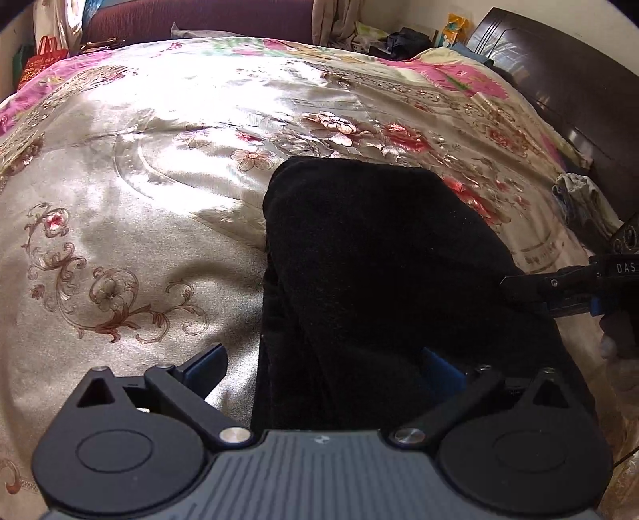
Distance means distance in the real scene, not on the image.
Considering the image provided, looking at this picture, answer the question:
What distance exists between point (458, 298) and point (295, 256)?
97mm

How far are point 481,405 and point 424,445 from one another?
2.8cm

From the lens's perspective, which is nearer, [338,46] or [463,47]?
[463,47]

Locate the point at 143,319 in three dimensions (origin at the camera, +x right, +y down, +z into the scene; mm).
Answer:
(-108, 23, 157)

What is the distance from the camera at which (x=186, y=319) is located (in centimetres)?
16.5

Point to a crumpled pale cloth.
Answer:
(579,196)

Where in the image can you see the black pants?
[376, 280]

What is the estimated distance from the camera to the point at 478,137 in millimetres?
602

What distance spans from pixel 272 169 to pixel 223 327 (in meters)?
0.16

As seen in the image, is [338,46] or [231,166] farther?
[338,46]

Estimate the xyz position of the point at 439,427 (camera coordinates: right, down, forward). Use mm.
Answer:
(28, 35, 62)

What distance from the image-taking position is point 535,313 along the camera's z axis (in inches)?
6.58

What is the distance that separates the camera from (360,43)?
153.6 centimetres

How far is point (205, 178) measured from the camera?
0.23 meters

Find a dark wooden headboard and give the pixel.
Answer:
(559, 88)

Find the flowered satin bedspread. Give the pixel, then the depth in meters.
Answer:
[132,224], 0.189 meters

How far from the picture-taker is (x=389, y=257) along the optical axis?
0.16 m

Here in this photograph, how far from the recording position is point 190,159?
0.813 feet

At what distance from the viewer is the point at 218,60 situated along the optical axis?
1.800 feet

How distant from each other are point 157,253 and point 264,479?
0.18m

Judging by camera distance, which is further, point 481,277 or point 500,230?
point 500,230
